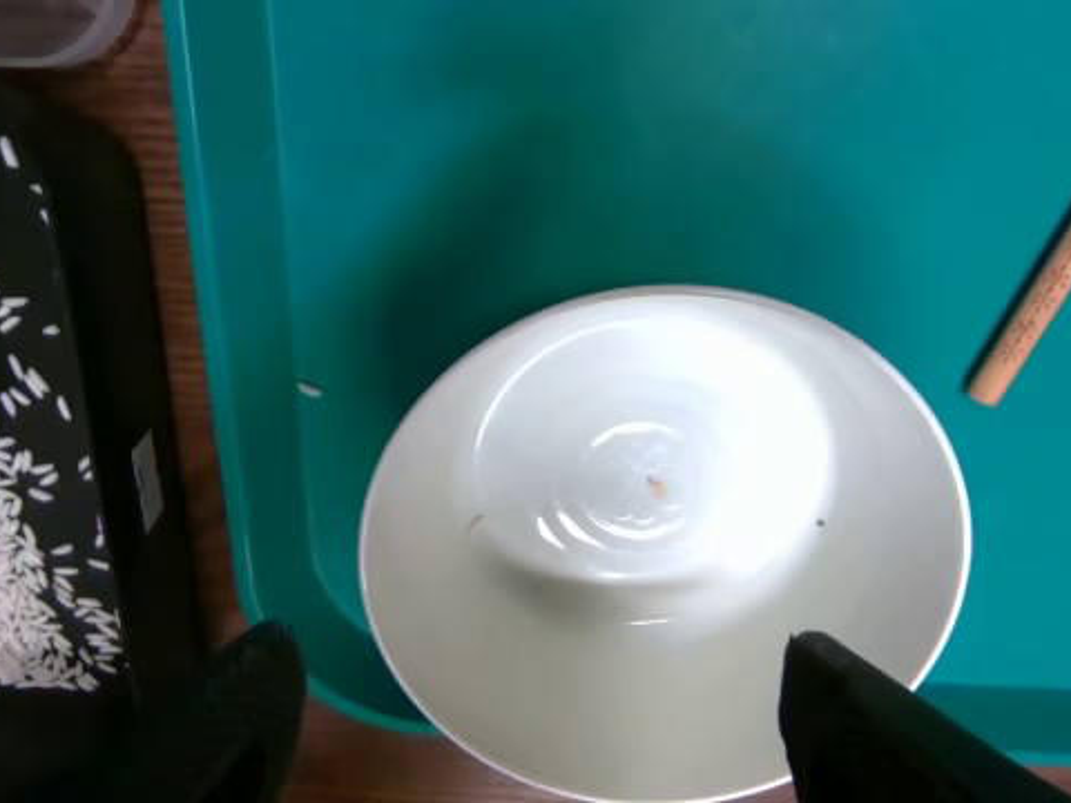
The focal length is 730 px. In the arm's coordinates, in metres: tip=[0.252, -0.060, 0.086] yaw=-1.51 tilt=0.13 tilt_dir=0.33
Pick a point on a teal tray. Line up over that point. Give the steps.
Teal tray: pixel (469, 159)
Where the gripper would land: (553, 422)
Gap right in the image ≈ -0.019 m
Gap up in the image ≈ 0.061 m
Image right, in the arm's axes = (cos(yaw), sin(yaw)) = (cos(-1.51), sin(-1.51)) = (0.061, -0.998)
Image up, in the arm's axes = (-sin(yaw), cos(yaw)) = (0.998, 0.061)
Move = gap right × image right + gap up × image up = -0.019 × (0.061, -0.998) + 0.061 × (0.998, 0.061) = (0.060, 0.023) m
Target = tip + move = (0.252, -0.060) + (0.060, 0.023) = (0.312, -0.037) m
Distance to move = √(0.060² + 0.023²) = 0.064 m
Lined up already (within 0.02 m)? 0.064 ≥ 0.02, so no
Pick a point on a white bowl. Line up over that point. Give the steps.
White bowl: pixel (668, 487)
Where the gripper would land: (553, 422)
Gap right in the image ≈ 0.029 m
Gap up in the image ≈ -0.017 m
Image right, in the arm's axes = (cos(yaw), sin(yaw)) = (cos(-1.51), sin(-1.51)) = (0.061, -0.998)
Image up, in the arm's axes = (-sin(yaw), cos(yaw)) = (0.998, 0.061)
Move = gap right × image right + gap up × image up = 0.029 × (0.061, -0.998) + (-0.017) × (0.998, 0.061) = (-0.015, -0.030) m
Target = tip + move = (0.252, -0.060) + (-0.015, -0.030) = (0.237, -0.090) m
Distance to move = √((-0.015)² + (-0.030)²) = 0.034 m
Lined up already (within 0.02 m)? 0.034 ≥ 0.02, so no
